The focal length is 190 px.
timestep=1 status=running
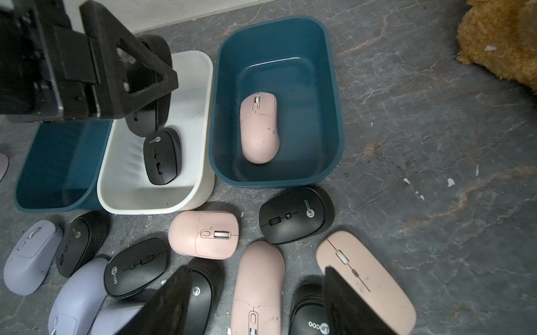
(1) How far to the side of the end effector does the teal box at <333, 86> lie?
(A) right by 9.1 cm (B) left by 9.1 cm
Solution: A
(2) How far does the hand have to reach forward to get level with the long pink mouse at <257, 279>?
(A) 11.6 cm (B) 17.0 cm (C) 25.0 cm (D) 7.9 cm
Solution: D
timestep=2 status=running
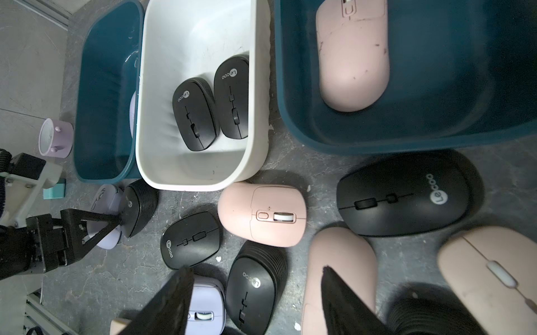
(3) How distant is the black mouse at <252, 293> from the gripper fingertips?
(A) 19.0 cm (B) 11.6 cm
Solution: B
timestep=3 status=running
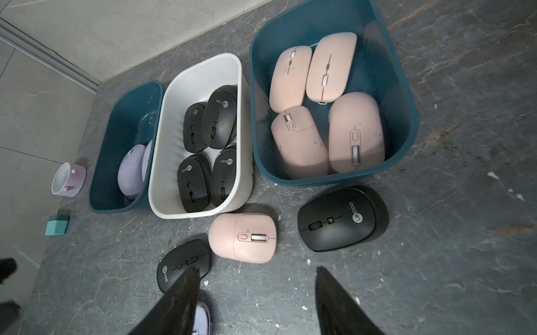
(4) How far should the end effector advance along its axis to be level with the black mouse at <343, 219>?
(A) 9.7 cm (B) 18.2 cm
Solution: A
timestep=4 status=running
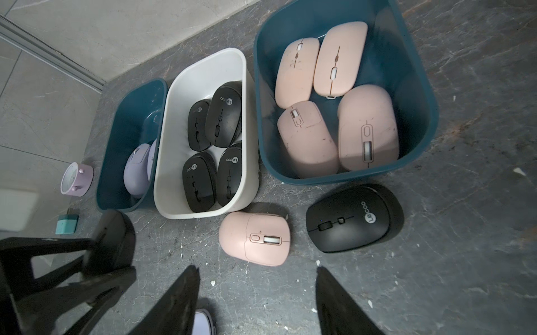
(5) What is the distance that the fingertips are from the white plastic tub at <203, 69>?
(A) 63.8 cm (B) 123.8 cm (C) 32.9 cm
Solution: C
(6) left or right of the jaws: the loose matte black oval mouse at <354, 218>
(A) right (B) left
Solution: A
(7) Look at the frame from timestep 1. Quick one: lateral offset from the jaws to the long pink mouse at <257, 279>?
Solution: Left by 0.3 cm
